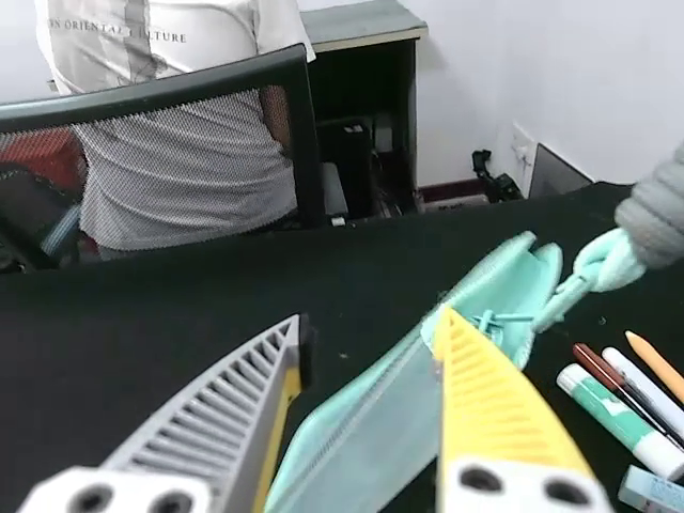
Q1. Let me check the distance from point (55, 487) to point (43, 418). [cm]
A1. 30.5

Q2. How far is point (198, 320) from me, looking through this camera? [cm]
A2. 37.4

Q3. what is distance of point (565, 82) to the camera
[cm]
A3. 120.5

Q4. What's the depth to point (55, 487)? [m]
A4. 0.070

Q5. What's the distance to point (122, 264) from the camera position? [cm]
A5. 43.3

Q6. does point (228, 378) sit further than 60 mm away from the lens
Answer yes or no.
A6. yes

